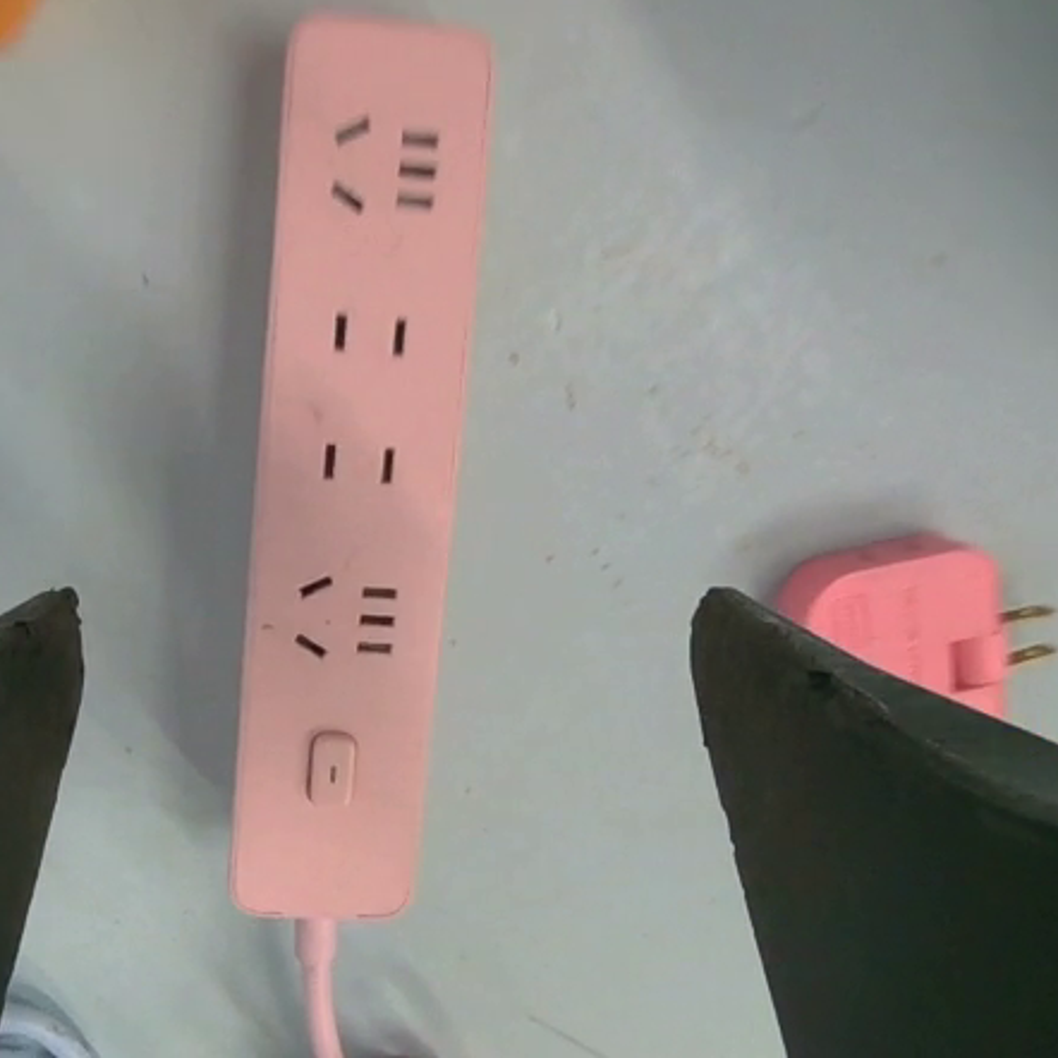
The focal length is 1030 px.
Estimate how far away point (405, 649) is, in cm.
23.4
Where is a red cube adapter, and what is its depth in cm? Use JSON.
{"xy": [901, 597], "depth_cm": 26.4}
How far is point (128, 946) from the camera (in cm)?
28.2
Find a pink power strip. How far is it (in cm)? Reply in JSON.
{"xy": [386, 82], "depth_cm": 21.4}
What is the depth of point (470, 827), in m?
0.28
